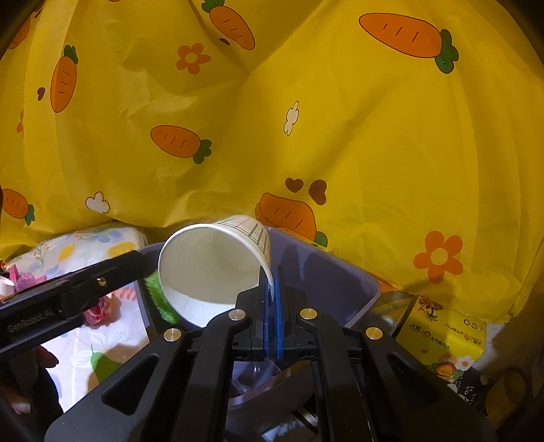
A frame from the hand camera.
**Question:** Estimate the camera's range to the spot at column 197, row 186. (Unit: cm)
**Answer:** 54.5 centimetres

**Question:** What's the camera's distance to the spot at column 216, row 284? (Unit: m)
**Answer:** 0.140 metres

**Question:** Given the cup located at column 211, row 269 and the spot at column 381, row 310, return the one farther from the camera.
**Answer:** the spot at column 381, row 310

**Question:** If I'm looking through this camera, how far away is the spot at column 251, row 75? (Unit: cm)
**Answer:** 43.8 centimetres

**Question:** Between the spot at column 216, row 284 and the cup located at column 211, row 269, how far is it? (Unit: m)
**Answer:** 0.011 metres

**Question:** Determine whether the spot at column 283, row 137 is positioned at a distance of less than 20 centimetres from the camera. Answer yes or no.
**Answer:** no

